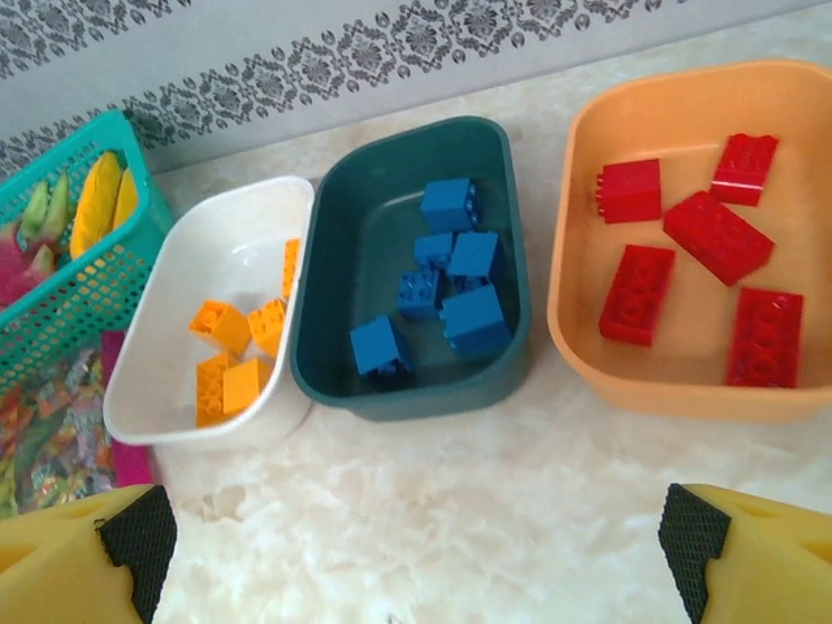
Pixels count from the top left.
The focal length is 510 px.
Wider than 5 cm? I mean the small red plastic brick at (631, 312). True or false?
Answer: false
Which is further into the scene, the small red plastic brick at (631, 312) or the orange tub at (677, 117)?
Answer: the orange tub
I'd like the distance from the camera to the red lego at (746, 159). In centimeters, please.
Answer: 35.2 cm
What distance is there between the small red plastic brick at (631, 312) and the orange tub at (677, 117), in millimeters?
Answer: 165 mm
